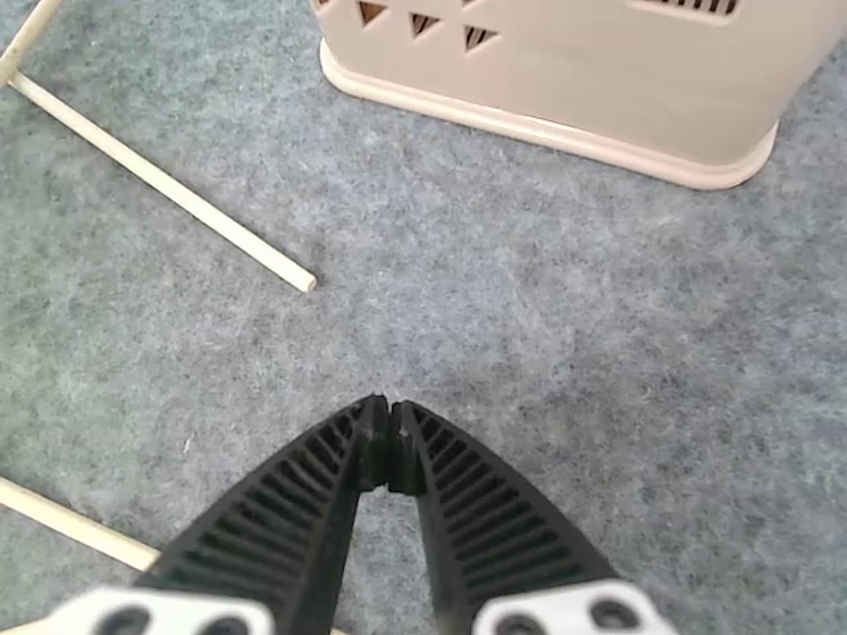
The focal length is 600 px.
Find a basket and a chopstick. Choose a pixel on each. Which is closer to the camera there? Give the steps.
Basket: pixel (556, 94), depth ≈ 16.8 cm
Chopstick: pixel (172, 192), depth ≈ 19.1 cm
Comparison: 16.8 < 19.1
Closer: basket
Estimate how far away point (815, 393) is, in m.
0.154
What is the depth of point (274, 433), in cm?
16.3
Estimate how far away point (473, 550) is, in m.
0.084
